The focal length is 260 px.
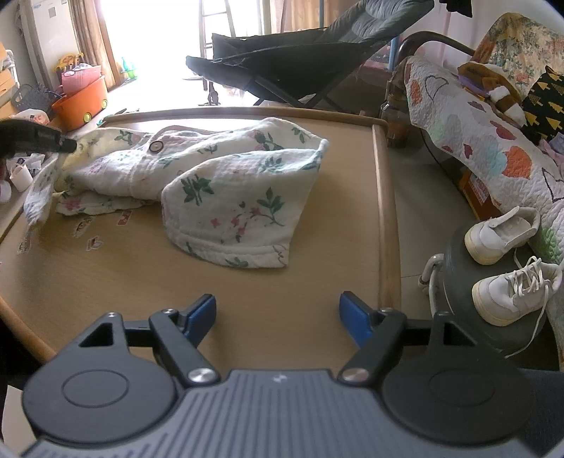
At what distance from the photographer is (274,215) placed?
18.5cm

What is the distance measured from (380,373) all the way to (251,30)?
7.786ft

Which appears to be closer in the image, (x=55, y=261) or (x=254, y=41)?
(x=55, y=261)

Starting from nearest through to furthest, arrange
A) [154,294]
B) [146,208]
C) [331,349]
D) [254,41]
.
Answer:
[331,349] < [154,294] < [146,208] < [254,41]

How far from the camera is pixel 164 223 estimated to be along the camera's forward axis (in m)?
0.193

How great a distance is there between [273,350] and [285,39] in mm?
1175

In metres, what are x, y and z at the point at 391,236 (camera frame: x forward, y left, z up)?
(0.191, -0.087, 0.000)

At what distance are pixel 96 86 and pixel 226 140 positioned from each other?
2331 mm

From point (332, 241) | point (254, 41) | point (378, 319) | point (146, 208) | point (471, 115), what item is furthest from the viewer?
point (254, 41)

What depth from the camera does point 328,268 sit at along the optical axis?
180 mm

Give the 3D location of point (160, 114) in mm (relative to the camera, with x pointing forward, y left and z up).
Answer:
(362, 192, 198)

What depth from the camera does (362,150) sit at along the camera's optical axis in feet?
0.893

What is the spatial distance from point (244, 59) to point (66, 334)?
73.4 cm

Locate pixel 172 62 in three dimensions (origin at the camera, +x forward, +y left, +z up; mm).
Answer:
(2341, 1221, 2002)

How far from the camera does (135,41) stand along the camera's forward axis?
80.21 inches

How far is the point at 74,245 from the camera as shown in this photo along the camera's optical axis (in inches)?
7.91

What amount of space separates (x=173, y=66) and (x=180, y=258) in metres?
3.049

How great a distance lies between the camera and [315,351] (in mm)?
144

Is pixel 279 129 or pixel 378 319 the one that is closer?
pixel 378 319

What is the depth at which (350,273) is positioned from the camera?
17.6 cm

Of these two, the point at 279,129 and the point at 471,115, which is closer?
the point at 279,129

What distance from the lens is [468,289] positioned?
1.210 feet

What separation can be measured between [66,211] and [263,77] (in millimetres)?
630
